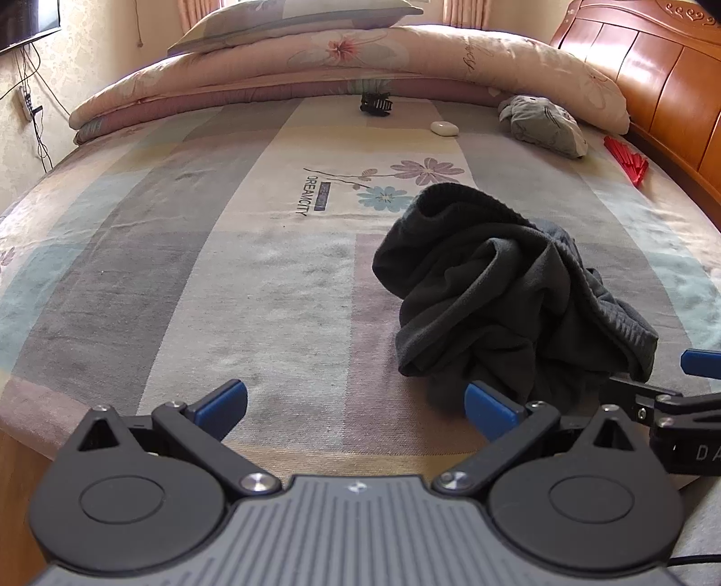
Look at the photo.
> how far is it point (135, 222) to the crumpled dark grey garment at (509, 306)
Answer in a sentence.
The distance of point (135, 222) from the crumpled dark grey garment at (509, 306) is about 19.0 in.
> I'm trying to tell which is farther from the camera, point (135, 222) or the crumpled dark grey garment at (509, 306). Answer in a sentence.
Of point (135, 222) and the crumpled dark grey garment at (509, 306), the one with the larger depth is point (135, 222).
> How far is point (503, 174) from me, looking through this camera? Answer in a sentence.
The depth of point (503, 174) is 18.9 in.
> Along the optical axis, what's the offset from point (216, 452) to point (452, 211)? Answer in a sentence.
The distance from the camera to point (452, 211) minus the distance to point (216, 452) comes out to 5.8 in.
